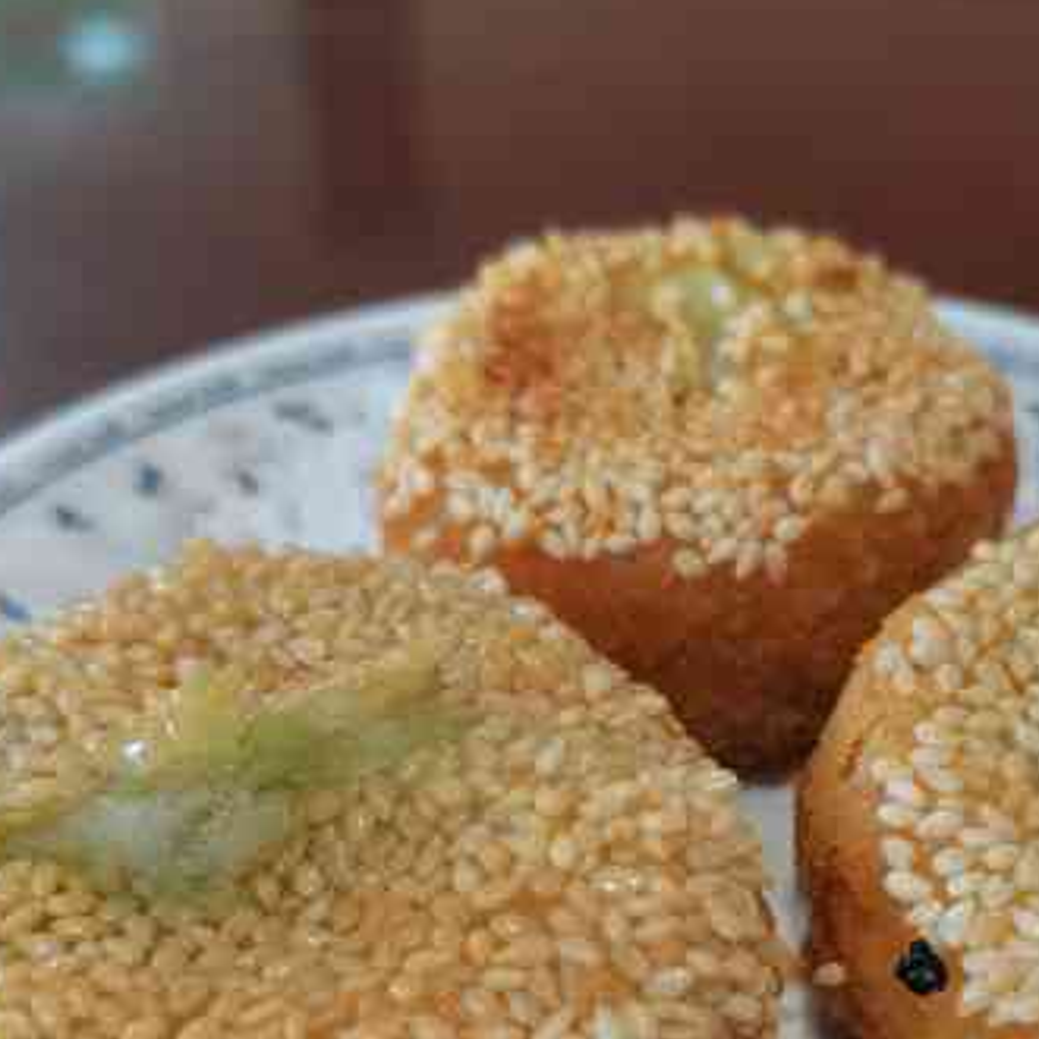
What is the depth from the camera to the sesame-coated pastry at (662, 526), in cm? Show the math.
Opposite edges: (461, 289), (927, 586)
True size parallel to the image plane ≈ 6.6 cm
Size in pixels = √((927 - 461)² + (586 - 289)²) = 553 px
Focal length ≈ 1650 px
Depth = focal length × true size / size in pixels = 1650 × 6.6 / 553 = 19.7 cm
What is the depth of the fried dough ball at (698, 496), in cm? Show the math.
Opposite edges: (476, 271), (947, 573)
True size parallel to the image plane ≈ 6.6 cm
Size in pixels = √((947 - 476)² + (573 - 271)²) = 560 px
Depth = focal length × true size / size in pixels = 1650 × 6.6 / 560 = 19.4 cm
